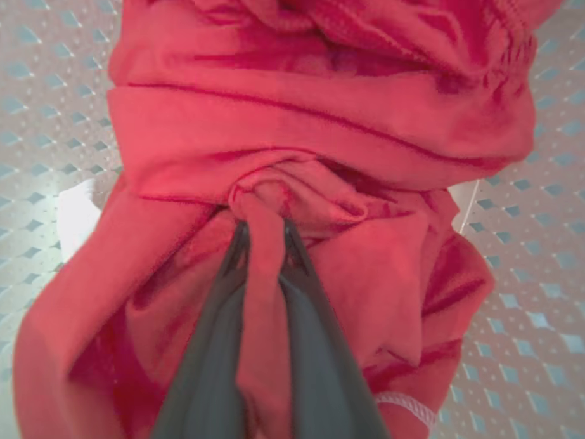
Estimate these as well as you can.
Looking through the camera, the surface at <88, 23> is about 12.6 centimeters away.
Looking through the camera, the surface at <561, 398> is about 10.3 centimeters away.
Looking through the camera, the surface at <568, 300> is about 10.8 centimeters away.
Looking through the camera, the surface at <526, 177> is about 13.2 centimeters away.
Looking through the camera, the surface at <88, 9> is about 12.3 centimeters away.
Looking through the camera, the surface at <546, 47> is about 12.5 centimeters away.
